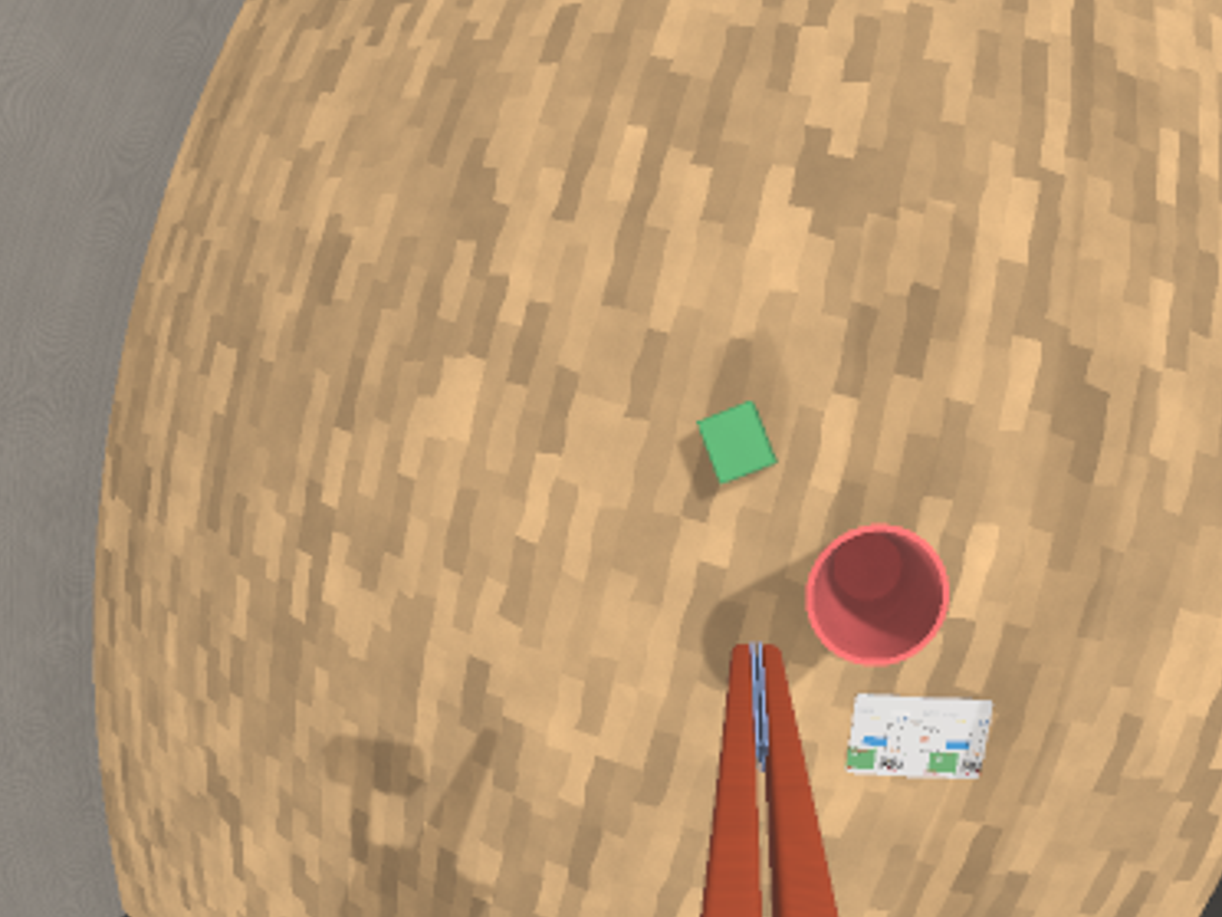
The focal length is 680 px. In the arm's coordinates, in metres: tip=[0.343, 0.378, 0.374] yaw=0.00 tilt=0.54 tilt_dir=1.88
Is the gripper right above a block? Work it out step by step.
Block: pixel (737, 442)
Where the gripper would land: (807, 526)
Offset right in the image ≈ -0.039 m
Offset up in the image ≈ 0.048 m
Image right, in the arm's axes = (cos(yaw), sin(yaw)) = (cos(0.00), sin(0.00)) = (1.000, 0.000)
Image up, in the arm's axes = (-sin(yaw), cos(yaw)) = (0.000, 1.000)
Move = offset right × image right + offset up × image up = -0.039 × (1.000, 0.000) + 0.048 × (0.000, 1.000) = (-0.039, 0.048) m
New position = tip + move = (0.343, 0.378) + (-0.039, 0.048) = (0.304, 0.426) m
Distance to move = √((-0.039)² + 0.048²) = 0.062 m
Lined up (within 0.02 m)? 0.062 ≥ 0.02, so no
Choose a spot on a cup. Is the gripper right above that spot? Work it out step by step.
Cup: pixel (878, 596)
Where the gripper would land: (807, 526)
Offset right in the image ≈ 0.043 m
Offset up in the image ≈ -0.040 m
Image right, in the arm's axes = (cos(yaw), sin(yaw)) = (cos(0.00), sin(0.00)) = (1.000, 0.000)
Image up, in the arm's axes = (-sin(yaw), cos(yaw)) = (0.000, 1.000)
Move = offset right × image right + offset up × image up = 0.043 × (1.000, 0.000) + (-0.040) × (0.000, 1.000) = (0.043, -0.040) m
New position = tip + move = (0.343, 0.378) + (0.043, -0.040) = (0.386, 0.338) m
Distance to move = √(0.043² + (-0.040)²) = 0.059 m
Lined up (within 0.02 m)? 0.059 ≥ 0.02, so no
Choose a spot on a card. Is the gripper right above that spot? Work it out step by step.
Card: pixel (918, 737)
Where the gripper would land: (807, 526)
Offset right in the image ≈ 0.074 m
Offset up in the image ≈ -0.131 m
Image right, in the arm's axes = (cos(yaw), sin(yaw)) = (cos(0.00), sin(0.00)) = (1.000, 0.000)
Image up, in the arm's axes = (-sin(yaw), cos(yaw)) = (0.000, 1.000)
Move = offset right × image right + offset up × image up = 0.074 × (1.000, 0.000) + (-0.131) × (0.000, 1.000) = (0.074, -0.131) m
New position = tip + move = (0.343, 0.378) + (0.074, -0.131) = (0.417, 0.247) m
Distance to move = √(0.074² + (-0.131)²) = 0.150 m
Lined up (within 0.02 m)? 0.150 ≥ 0.02, so no
